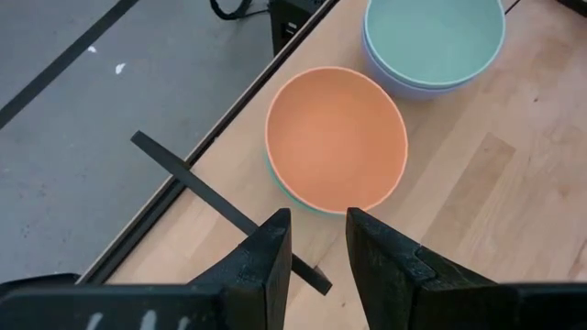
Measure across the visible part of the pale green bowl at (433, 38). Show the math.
True span ≈ 14.3 cm
Edges: (364, 49), (500, 49)
Span in the image = 500 - 364 = 136 px
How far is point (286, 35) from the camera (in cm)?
93.0
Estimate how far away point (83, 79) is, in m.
1.319
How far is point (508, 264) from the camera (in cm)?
40.1
